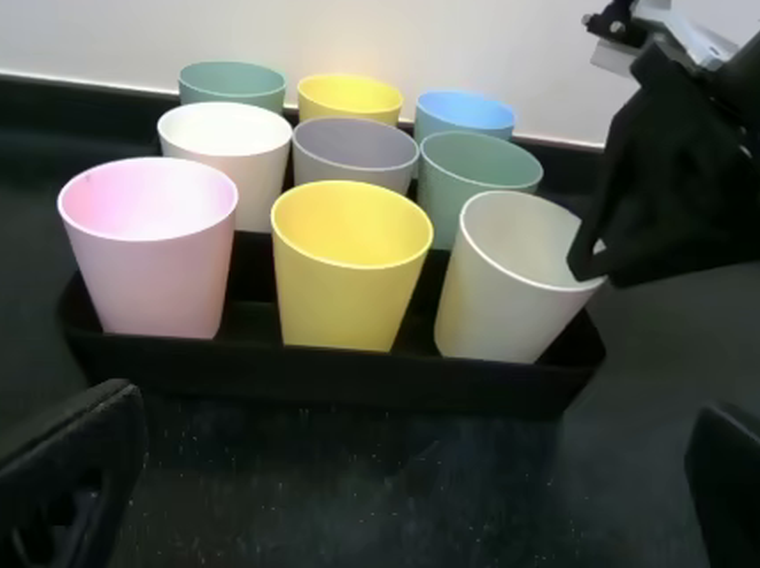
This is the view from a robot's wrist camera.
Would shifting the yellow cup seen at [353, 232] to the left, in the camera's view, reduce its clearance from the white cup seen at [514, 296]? No
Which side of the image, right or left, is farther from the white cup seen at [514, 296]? Left
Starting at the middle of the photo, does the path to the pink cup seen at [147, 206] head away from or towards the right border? Away from
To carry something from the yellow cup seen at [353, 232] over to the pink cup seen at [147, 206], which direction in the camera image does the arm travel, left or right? Left
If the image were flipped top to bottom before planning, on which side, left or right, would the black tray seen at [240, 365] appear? Left
